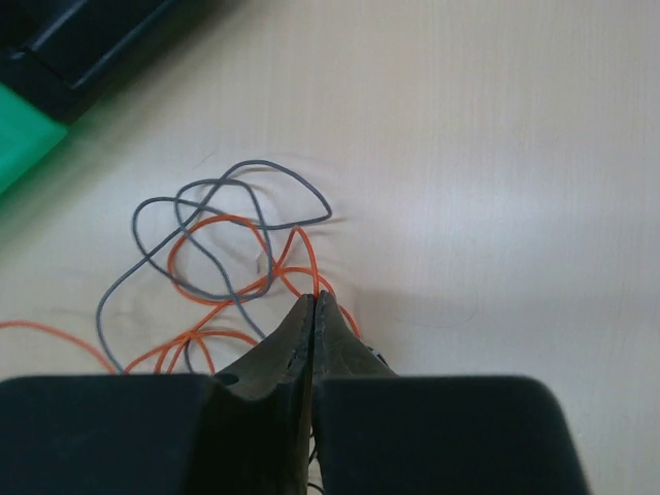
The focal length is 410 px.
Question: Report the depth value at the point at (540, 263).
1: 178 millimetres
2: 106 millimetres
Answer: 1

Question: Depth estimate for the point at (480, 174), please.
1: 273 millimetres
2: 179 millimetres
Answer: 2

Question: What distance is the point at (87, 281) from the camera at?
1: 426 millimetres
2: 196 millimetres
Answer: 2

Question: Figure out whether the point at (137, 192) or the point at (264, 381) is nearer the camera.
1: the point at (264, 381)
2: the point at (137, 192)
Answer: 1

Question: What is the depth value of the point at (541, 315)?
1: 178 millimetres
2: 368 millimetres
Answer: 1

